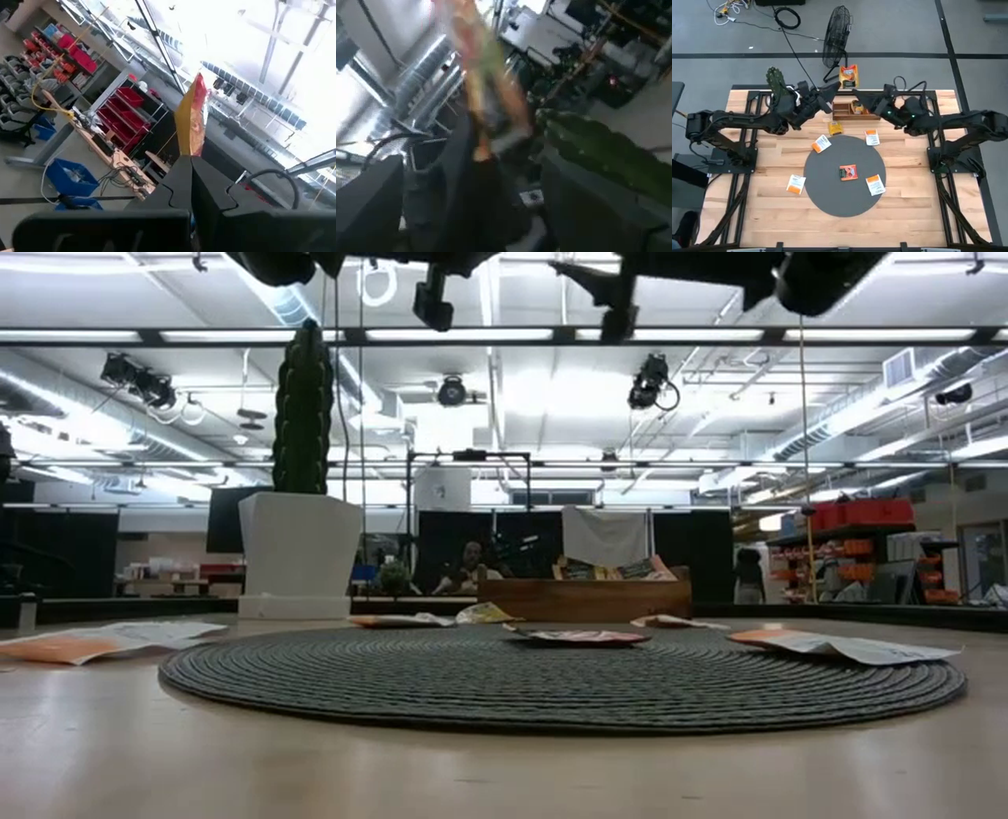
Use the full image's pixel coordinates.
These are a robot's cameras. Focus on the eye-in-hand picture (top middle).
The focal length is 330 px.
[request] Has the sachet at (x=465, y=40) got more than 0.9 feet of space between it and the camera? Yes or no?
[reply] no
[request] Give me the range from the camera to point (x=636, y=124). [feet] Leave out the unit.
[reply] 13.7
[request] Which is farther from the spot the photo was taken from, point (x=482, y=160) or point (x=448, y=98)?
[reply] point (x=448, y=98)
